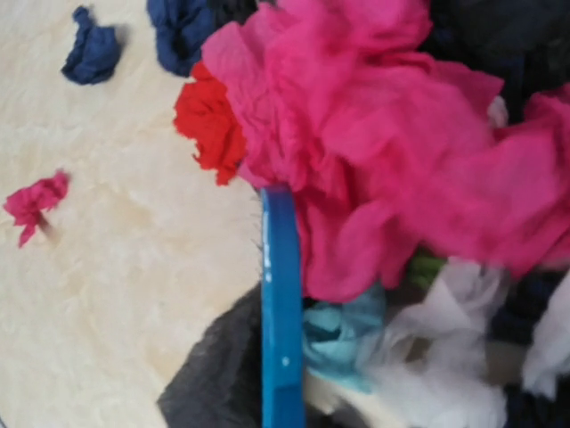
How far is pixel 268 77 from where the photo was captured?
0.127 m

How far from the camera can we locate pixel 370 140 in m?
0.110

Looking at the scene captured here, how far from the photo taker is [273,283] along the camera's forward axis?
0.345ft

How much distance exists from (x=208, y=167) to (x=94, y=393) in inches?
5.54

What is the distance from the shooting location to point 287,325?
105 millimetres

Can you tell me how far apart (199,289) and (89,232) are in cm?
8.7

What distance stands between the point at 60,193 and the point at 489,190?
0.248 m

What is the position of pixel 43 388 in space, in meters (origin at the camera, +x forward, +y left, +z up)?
(0.253, 0.148, -0.108)

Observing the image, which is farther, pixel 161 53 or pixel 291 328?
pixel 161 53

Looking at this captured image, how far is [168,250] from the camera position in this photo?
0.218 m

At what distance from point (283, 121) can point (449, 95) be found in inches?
1.81

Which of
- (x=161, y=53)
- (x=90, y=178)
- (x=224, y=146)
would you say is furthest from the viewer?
(x=90, y=178)

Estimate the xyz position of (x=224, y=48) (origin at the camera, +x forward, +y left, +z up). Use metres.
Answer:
(0.145, 0.018, 0.055)

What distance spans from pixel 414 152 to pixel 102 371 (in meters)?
0.205

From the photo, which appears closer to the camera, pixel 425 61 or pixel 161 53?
pixel 425 61

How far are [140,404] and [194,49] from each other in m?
0.180

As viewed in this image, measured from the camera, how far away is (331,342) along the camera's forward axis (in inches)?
5.61

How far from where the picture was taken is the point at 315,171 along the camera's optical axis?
128mm

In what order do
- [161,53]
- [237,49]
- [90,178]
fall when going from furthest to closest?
[90,178], [161,53], [237,49]

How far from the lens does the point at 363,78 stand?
4.36 inches

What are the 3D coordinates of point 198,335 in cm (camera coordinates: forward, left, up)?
(20.2, 3.8, -5.5)

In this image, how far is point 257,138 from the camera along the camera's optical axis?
0.486ft

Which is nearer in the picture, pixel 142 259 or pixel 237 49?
pixel 237 49
